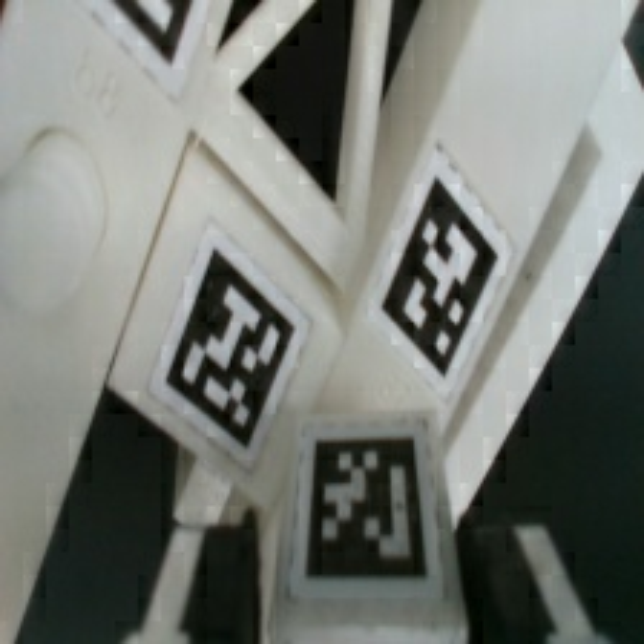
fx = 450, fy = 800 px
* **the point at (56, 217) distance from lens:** 8.8 centimeters
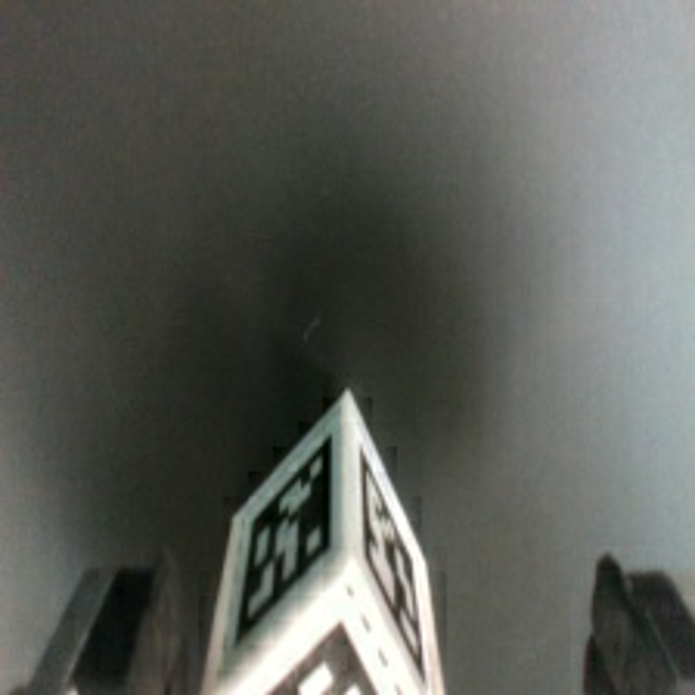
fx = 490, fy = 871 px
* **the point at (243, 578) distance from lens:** 9.2 centimeters
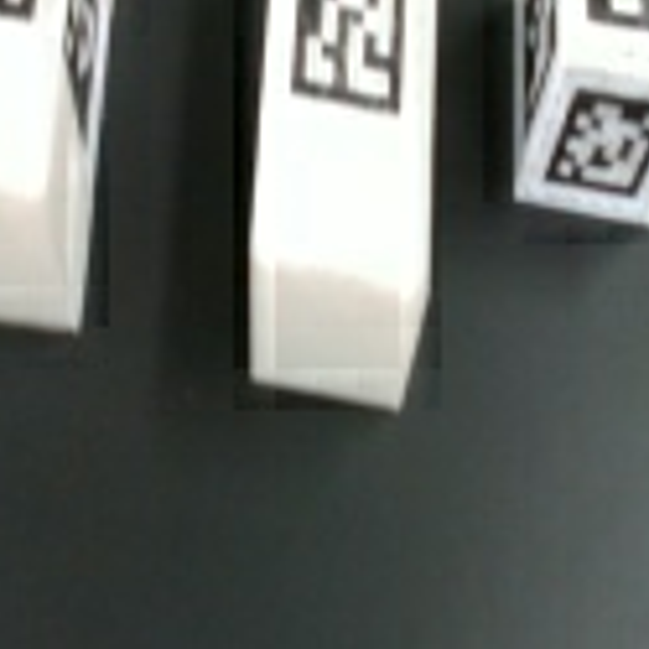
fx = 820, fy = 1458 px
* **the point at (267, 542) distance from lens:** 15.4 centimeters
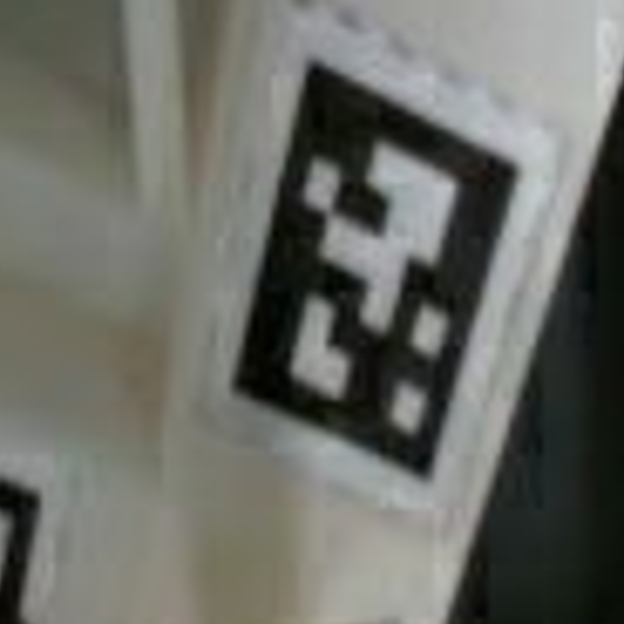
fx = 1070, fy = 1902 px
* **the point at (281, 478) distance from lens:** 10.1 centimeters
